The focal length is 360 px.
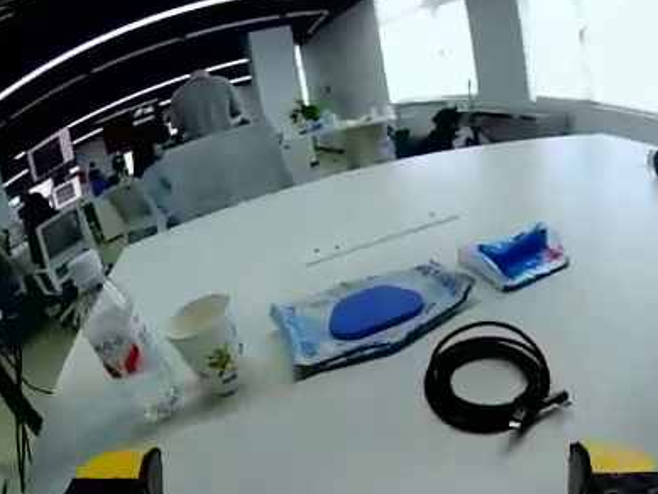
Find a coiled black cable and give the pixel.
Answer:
[489, 378]

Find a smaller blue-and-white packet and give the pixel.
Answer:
(515, 254)

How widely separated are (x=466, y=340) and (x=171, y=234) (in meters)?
0.907

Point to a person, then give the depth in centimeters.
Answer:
(202, 104), 241.3 centimeters

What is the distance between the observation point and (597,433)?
0.185m

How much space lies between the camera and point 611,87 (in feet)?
5.635

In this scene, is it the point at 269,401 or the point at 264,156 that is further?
the point at 264,156

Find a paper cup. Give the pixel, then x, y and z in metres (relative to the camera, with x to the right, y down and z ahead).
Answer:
[208,342], at (-0.107, 0.082, 0.297)

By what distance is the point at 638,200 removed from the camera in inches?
22.77

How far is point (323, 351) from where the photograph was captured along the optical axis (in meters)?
0.344

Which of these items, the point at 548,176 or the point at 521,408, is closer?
the point at 521,408

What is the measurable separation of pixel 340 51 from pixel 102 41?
3.551 m

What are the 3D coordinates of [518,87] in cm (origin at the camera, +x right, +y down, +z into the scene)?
(151.8, -139.2, 247.4)

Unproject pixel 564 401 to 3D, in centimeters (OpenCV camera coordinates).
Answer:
(18.4, 11.5, 21.6)

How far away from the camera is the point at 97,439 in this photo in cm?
28.8

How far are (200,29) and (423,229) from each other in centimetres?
527.9

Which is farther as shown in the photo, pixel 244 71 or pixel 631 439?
pixel 244 71

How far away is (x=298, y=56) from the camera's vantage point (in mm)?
6306

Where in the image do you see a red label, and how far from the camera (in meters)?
(124, 339), 0.275 meters

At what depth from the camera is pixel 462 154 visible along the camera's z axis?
1162 mm

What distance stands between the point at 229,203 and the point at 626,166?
55.28 inches

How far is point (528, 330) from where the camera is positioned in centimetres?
31.5
